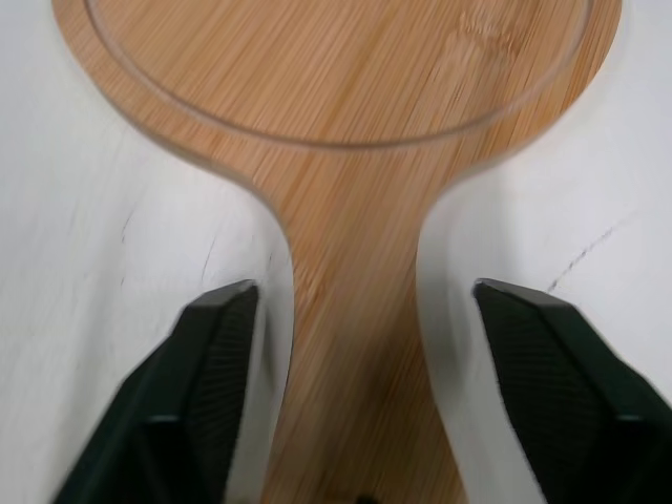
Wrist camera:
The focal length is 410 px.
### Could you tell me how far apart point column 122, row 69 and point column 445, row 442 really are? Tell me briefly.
Straight-line distance, point column 122, row 69 to point column 445, row 442: 13.8cm.

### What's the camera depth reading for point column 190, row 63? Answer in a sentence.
The distance between the lens and point column 190, row 63 is 12.5cm.

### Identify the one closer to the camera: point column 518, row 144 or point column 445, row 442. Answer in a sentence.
Measured from the camera, the closer of point column 518, row 144 and point column 445, row 442 is point column 445, row 442.

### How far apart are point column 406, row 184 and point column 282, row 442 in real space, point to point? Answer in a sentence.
The distance from point column 406, row 184 to point column 282, row 442 is 7.5cm.

